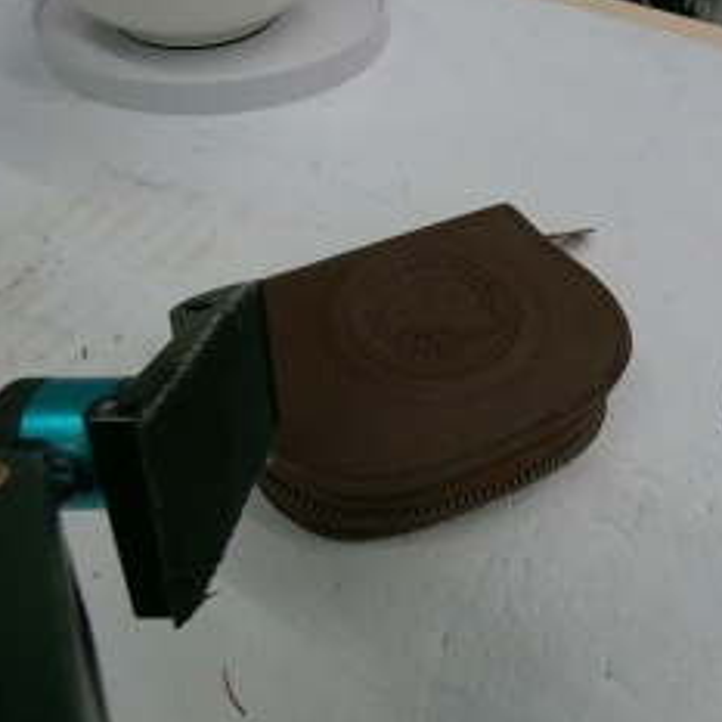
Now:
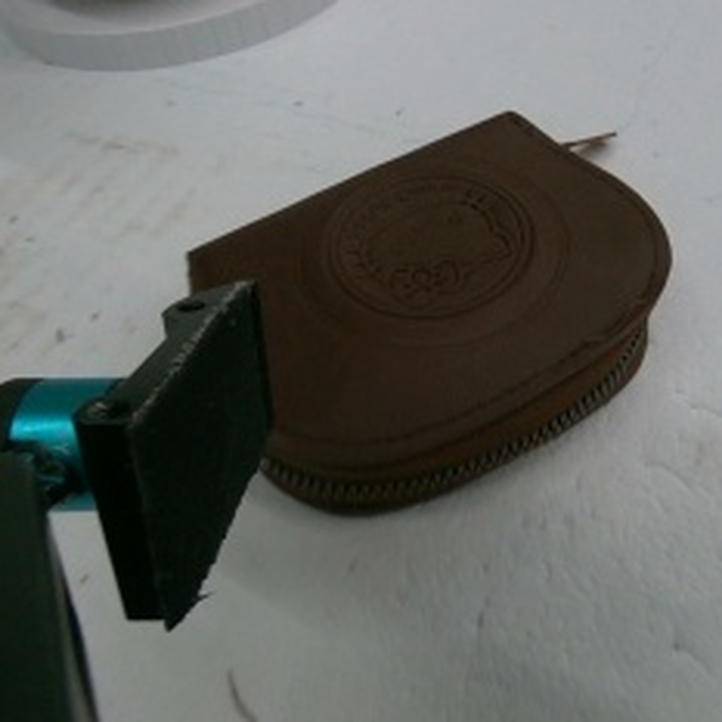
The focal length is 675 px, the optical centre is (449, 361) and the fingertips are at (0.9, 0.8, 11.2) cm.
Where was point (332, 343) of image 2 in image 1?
[342, 389]
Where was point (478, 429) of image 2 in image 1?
[461, 475]
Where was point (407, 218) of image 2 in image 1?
[413, 288]
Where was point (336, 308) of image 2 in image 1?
[347, 359]
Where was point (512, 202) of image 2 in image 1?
[503, 284]
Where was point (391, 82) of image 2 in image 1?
[401, 157]
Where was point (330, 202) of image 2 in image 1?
[347, 266]
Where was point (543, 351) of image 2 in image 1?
[520, 416]
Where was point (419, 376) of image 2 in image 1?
[415, 426]
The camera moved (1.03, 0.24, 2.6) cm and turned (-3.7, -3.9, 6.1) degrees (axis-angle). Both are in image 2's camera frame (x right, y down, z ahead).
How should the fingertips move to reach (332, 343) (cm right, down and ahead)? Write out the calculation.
Match in image 1: (342, 389)
Lens distortion: small
With the camera's turn undone = (342, 389) rotated by (3.7, 3.9, -6.1) degrees = (390, 354)
Disparity in x = 390 - 332 = 58 px
Pixels from centre = 390 - 449 = -59 px
Depth = (focal length * move right - pixels from centre * move ahead) / disparity = (675 * 1.03 - (-59) * 2.6) / 58 = (695.25 - (-153.4)) / 58 = 848.65 / 58 = 14.6 cm
Right of the camera = (x - centre x) * depth / focal length = (332 - 449) * 14.6 / 675 = -2.5 cm
Down from the camera = (y - centre y) * depth / focal length = (343 - 361) * 14.6 / 675 = -0.4 cm
From the fingertips = (right, down, depth) - fingertips = (-2.5, -0.4, 14.6) - (0.9, 0.8, 11.2) = (-3.4, -1.2, 3.4) cm
Between the fingers? no
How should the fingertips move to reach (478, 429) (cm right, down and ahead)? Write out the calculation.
Match in image 1: (461, 475)
Lens distortion: small
With the camera's turn undone = (461, 475) rotated by (3.7, 3.9, -6.1) degrees = (516, 427)
Disparity in x = 516 - 478 = 38 px
Pixels from centre = 516 - 449 = 67 px
Depth = (focal length * move right - pixels from centre * move ahead) / disparity = (675 * 1.03 - 67 * 2.6) / 38 = (695.25 - 174.2) / 38 = 521.05 / 38 = 13.7 cm
Right of the camera = (x - centre x) * depth / focal length = (478 - 449) * 13.7 / 675 = 0.6 cm
Down from the camera = (y - centre y) * depth / focal length = (429 - 361) * 13.7 / 675 = 1.4 cm
From the fingertips = (right, down, depth) - fingertips = (0.6, 1.4, 13.7) - (0.9, 0.8, 11.2) = (-0.3, 0.6, 2.5) cm
Between the fingers? no
